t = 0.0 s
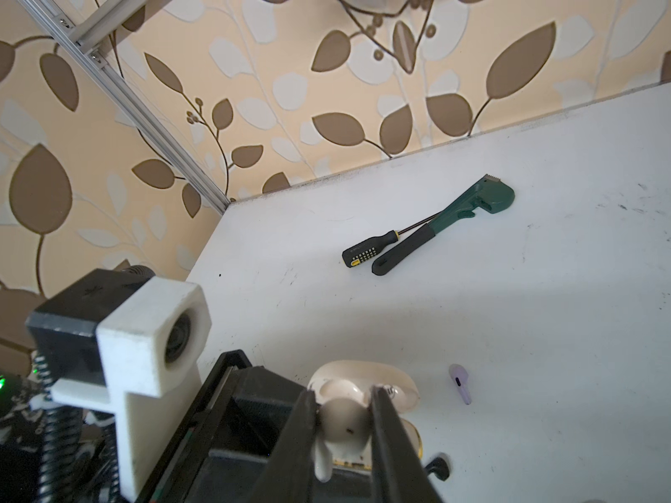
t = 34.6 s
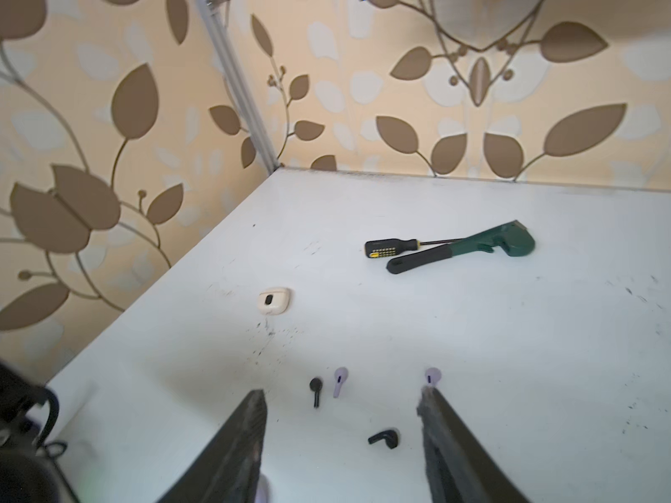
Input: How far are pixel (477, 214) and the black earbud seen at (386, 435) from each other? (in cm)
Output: 38.2 cm
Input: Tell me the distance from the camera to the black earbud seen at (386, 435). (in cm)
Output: 30.7 cm
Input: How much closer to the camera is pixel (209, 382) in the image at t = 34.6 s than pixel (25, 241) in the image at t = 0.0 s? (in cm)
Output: 7.5 cm
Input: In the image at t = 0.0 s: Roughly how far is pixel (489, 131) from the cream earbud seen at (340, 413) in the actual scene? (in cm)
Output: 58.9 cm
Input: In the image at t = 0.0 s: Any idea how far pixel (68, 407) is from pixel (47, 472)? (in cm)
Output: 2.0 cm
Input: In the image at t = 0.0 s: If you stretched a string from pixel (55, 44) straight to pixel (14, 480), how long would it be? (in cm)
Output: 75.1 cm
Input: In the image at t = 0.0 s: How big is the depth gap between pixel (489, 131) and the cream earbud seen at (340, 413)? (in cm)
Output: 43.3 cm
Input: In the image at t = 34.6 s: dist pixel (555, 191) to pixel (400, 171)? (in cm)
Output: 31.6 cm
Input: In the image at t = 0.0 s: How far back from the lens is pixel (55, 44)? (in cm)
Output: 55.6 cm
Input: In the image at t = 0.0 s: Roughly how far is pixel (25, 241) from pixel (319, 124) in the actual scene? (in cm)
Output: 55.7 cm
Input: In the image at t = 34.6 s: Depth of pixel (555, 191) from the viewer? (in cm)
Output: 50.0 cm
